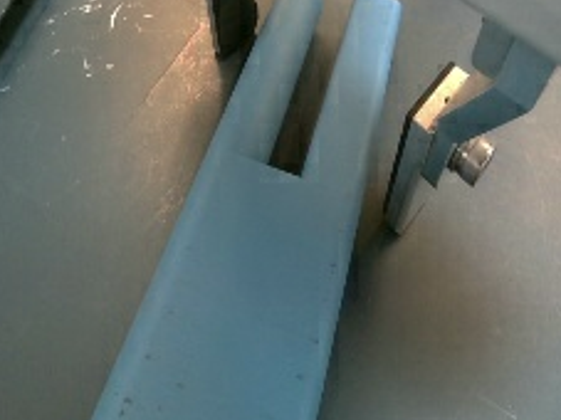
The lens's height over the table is 11.5cm.
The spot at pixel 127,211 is 0.0cm above the table.
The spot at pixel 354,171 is 2.0cm above the table.
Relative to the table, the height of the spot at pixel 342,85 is 2.0cm.
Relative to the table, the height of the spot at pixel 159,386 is 1.9cm.
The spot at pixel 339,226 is 2.0cm above the table.
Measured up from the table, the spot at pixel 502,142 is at 0.0cm.
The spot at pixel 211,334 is 2.0cm above the table.
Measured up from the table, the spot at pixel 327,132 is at 2.0cm.
